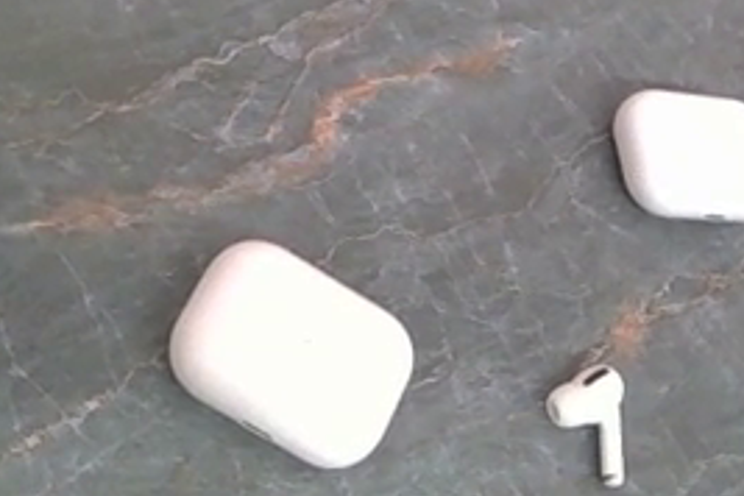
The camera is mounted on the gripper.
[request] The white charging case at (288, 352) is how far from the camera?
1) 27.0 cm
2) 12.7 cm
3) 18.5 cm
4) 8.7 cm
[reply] 1
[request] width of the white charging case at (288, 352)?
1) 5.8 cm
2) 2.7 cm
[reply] 1
